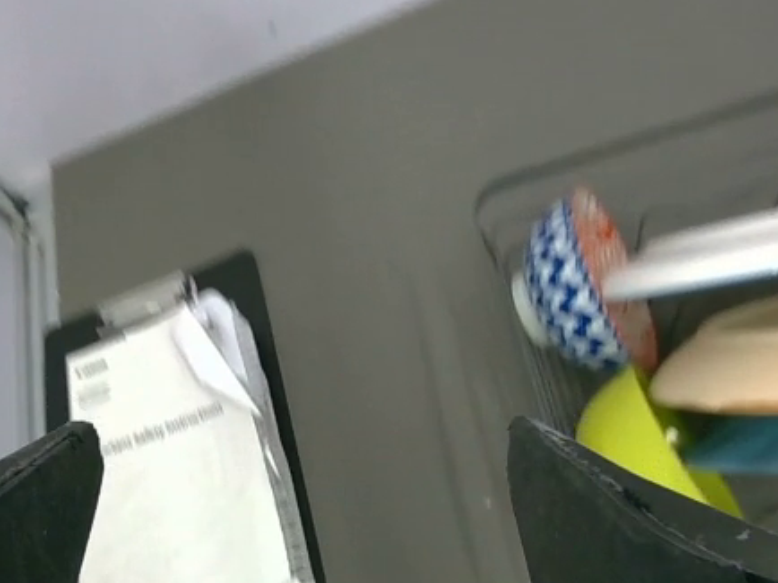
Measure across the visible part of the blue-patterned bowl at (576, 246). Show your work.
Actual size ≈ 9.2 cm
Edges: (547, 216), (604, 368)
Apparent size = √((604 - 547)² + (368 - 216)²) = 162 px
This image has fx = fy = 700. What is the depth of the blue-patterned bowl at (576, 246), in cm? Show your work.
Depth = focal length · actual size / apparent size = 700 · 9.2 / 162 = 39.8 cm
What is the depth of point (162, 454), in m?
0.549
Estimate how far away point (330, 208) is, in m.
0.604
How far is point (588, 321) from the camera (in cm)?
37.7
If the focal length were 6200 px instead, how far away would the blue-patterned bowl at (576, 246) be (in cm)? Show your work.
Depth = focal length · actual size / apparent size = 6200 · 9.2 / 162 = 352.1 cm
